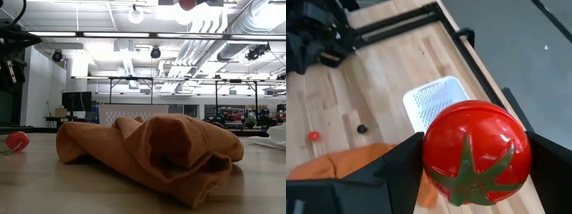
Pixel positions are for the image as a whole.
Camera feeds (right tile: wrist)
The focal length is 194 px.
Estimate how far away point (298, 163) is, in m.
0.49
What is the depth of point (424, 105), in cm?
55.2
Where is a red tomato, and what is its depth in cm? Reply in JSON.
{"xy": [476, 151], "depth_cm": 8.2}
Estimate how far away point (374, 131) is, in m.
0.53
